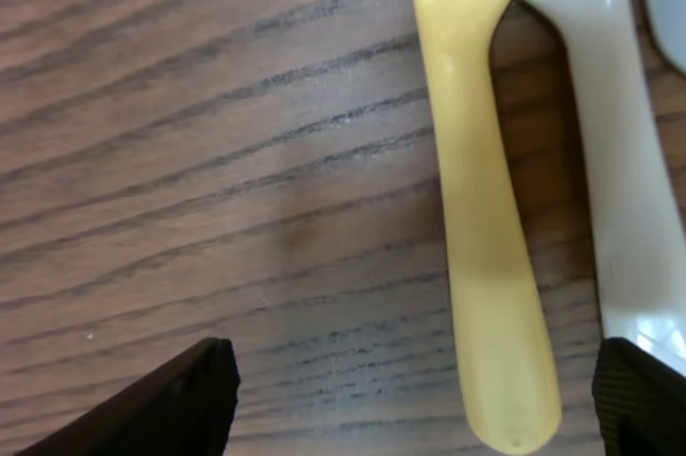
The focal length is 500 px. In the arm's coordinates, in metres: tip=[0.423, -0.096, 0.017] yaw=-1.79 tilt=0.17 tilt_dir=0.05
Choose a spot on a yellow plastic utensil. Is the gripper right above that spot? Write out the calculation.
Yellow plastic utensil: at (483, 211)
Going straight down, the gripper lands at: (412, 299)
Error right in the picture ≈ 0.015 m
Error up in the picture ≈ 0.024 m
Picture right, in the arm's axes = (cos(yaw), sin(yaw)) = (cos(-1.79), sin(-1.79)) = (-0.217, -0.976)
Picture up, in the arm's axes = (-sin(yaw), cos(yaw)) = (0.976, -0.217)
Move = error right · picture right + error up · picture up = 0.015 · (-0.217, -0.976) + 0.024 · (0.976, -0.217) = (0.020, -0.020) m
New position = tip + move = (0.423, -0.096) + (0.020, -0.020) = (0.443, -0.116) m
Distance to move = √(0.020² + (-0.020)²) = 0.028 m
Lined up (within 0.02 m)? 0.028 ≥ 0.02, so no
